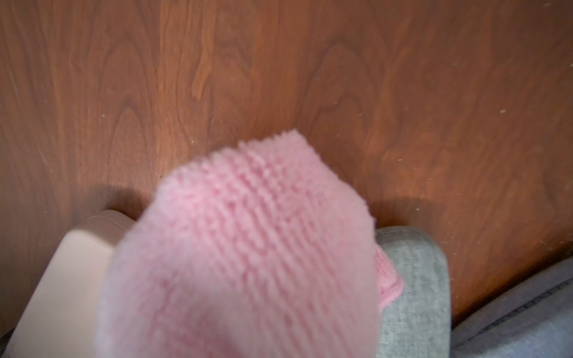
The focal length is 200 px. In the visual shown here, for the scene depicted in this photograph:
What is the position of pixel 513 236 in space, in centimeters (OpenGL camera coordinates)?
(19.4, -4.6, -16.7)

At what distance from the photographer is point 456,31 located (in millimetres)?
126

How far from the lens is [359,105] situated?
0.14 m

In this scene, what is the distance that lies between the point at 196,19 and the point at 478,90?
188mm

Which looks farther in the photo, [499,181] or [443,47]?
[499,181]

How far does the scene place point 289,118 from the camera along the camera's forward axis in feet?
0.45

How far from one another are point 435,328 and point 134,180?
237mm

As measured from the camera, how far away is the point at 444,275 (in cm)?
13.6

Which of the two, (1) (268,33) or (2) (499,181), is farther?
(2) (499,181)

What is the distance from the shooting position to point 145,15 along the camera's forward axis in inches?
4.71

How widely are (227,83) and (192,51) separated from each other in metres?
0.03

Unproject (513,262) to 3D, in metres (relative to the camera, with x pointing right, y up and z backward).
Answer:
(0.202, -0.069, -0.174)

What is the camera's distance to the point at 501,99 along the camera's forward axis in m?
0.14

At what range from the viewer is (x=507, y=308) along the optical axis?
165 mm

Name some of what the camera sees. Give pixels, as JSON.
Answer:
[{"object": "cloth", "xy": [247, 247]}]

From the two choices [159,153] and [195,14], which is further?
[159,153]

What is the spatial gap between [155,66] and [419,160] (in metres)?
0.19

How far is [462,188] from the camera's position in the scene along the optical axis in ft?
0.51
